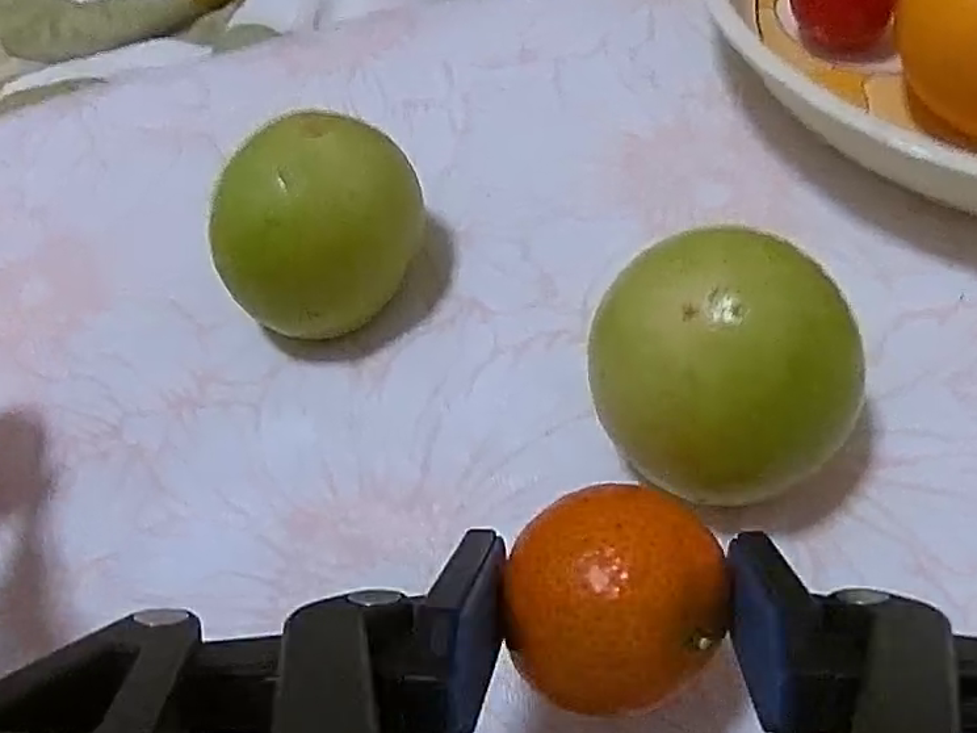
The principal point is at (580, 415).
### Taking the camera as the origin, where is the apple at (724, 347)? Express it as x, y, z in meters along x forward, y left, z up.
(0.169, -0.020, -0.004)

